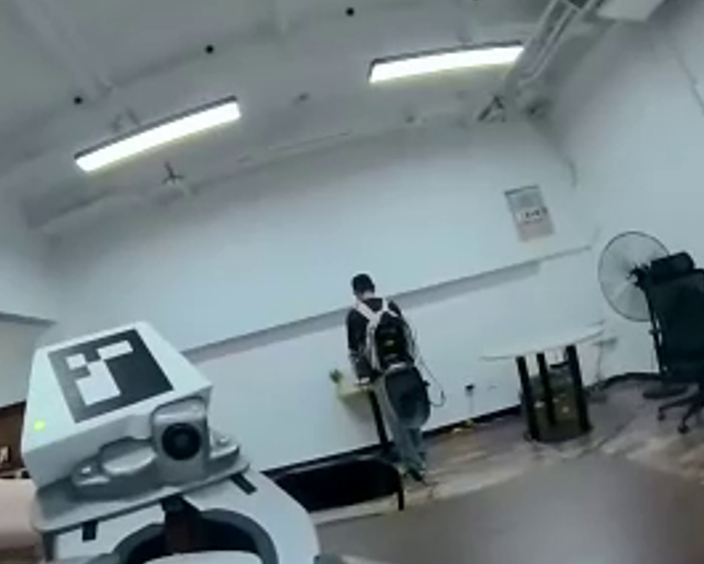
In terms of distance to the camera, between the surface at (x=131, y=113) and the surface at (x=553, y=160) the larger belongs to the surface at (x=553, y=160).
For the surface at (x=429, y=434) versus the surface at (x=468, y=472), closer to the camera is the surface at (x=468, y=472).
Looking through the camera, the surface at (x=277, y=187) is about 3.81 meters away.
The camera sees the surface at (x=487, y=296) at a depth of 3.91 meters.
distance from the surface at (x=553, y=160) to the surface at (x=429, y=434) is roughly 3.01 meters
